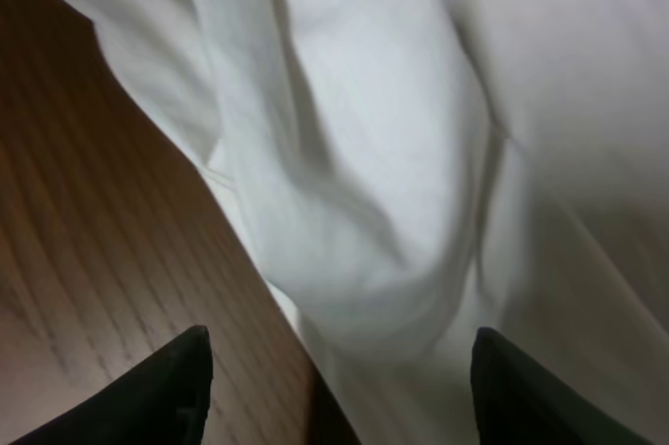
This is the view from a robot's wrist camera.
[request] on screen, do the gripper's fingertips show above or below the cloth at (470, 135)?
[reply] below
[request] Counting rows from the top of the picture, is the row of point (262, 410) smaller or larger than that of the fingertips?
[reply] larger
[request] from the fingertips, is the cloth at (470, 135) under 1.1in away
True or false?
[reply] false
